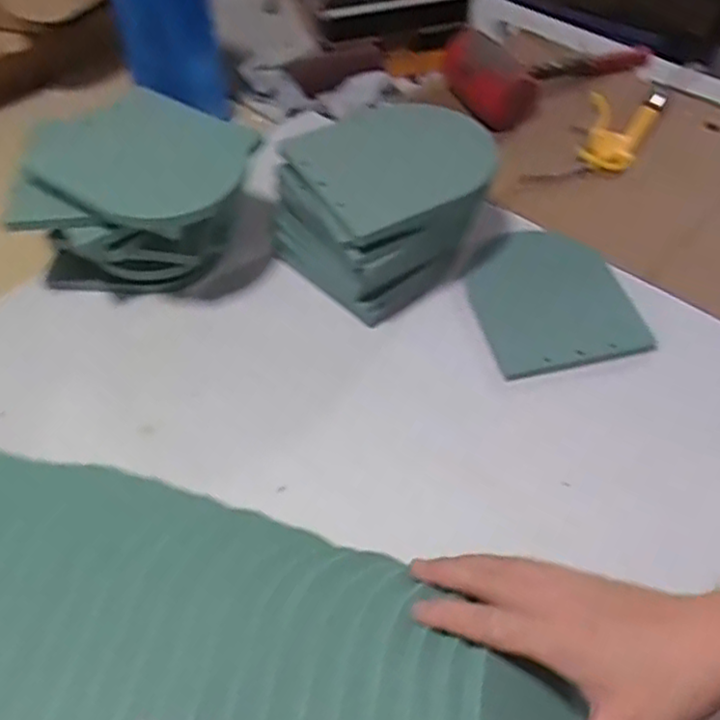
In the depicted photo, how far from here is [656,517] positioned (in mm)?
563

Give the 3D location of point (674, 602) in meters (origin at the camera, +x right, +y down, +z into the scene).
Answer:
(0.171, 0.132, 0.368)

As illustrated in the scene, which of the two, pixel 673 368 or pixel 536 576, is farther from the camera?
pixel 673 368

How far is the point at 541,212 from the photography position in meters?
0.936

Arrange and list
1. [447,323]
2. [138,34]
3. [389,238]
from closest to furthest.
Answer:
1. [389,238]
2. [447,323]
3. [138,34]

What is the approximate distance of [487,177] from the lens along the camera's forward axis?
2.446 feet

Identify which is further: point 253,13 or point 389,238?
point 253,13

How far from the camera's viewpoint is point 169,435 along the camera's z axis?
597mm

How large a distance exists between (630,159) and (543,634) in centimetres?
66.2

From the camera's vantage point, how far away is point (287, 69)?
92.6 cm

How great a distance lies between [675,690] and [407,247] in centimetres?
38.2

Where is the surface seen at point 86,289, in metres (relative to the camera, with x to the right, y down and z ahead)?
(-0.277, -0.072, 0.683)

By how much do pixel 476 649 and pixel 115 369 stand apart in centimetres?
41.9

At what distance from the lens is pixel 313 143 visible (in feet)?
2.909

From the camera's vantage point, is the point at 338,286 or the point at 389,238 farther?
the point at 338,286

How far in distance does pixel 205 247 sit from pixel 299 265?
0.316 ft

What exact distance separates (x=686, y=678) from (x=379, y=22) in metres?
0.922

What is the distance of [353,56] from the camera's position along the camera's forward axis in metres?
0.911

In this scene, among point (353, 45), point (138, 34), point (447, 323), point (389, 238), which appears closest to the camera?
point (389, 238)

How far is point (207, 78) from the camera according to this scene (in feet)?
2.644

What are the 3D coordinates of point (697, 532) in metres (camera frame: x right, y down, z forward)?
(0.275, 0.140, 0.550)

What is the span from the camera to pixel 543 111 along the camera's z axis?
926 mm

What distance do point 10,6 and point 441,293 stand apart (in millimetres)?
611
